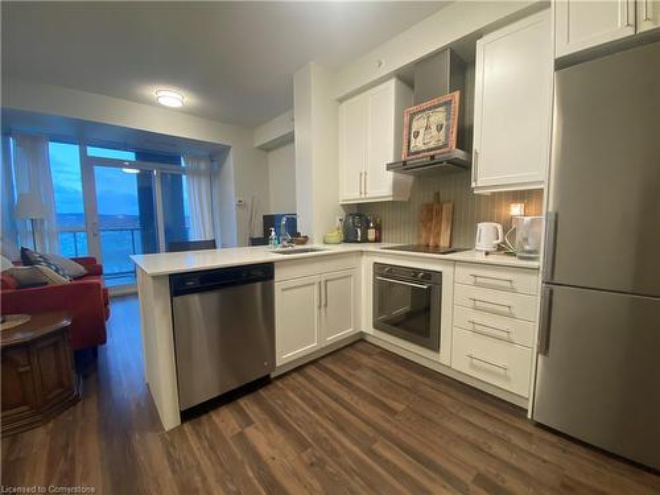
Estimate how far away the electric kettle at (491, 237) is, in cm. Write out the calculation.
Edge pixels: (488, 221), (488, 252)
Physical size ≈ 21.4 cm
Apparent size = 252 − 221 = 31 px
Focal length ≈ 270 px
Distance from the camera = focal length × physical size / apparent size = 270 × 21.4 / 31 = 186.4 cm
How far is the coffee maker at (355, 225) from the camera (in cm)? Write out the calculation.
Edge pixels: (355, 212), (355, 242)
Physical size ≈ 32.4 cm
Apparent size = 242 − 212 = 30 px
Distance from the camera = focal length × physical size / apparent size = 270 × 32.4 / 30 = 291.6 cm
